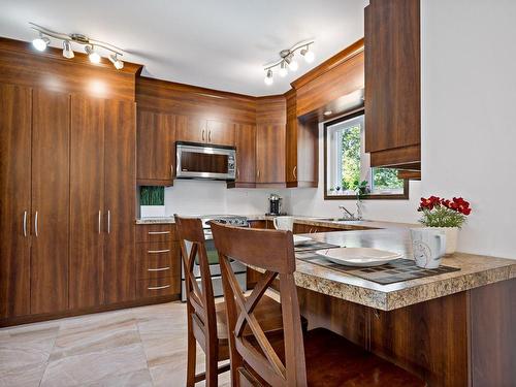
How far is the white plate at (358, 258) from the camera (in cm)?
94.8
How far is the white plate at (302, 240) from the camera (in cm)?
142.9
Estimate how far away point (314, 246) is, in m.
1.259
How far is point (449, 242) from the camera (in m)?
1.052
